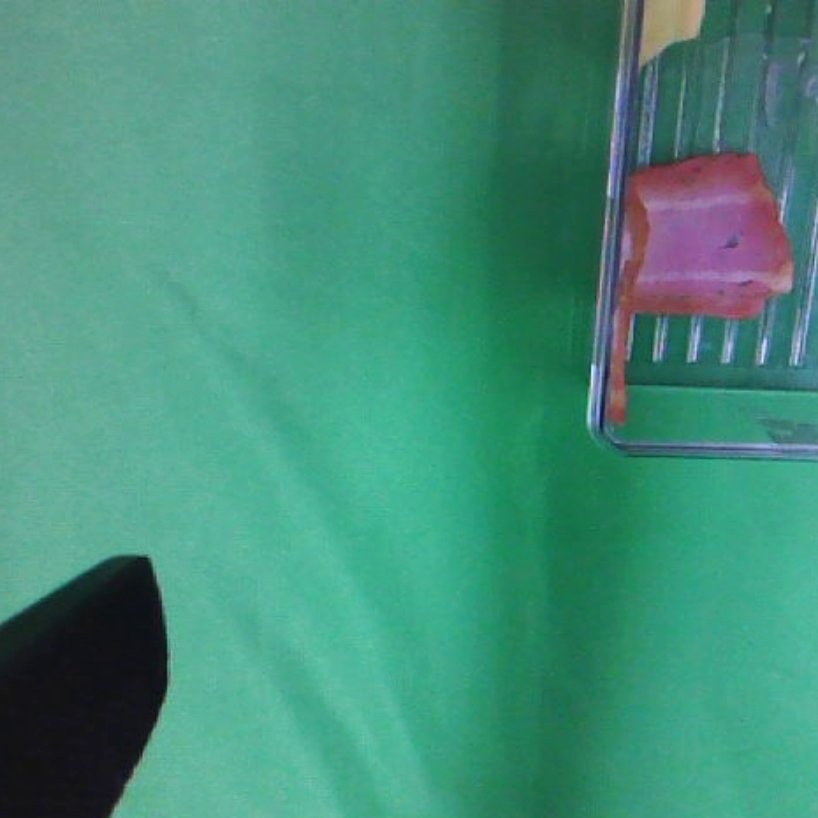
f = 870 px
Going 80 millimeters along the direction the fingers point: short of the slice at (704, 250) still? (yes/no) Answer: Yes
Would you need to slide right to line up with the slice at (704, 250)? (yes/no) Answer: Yes
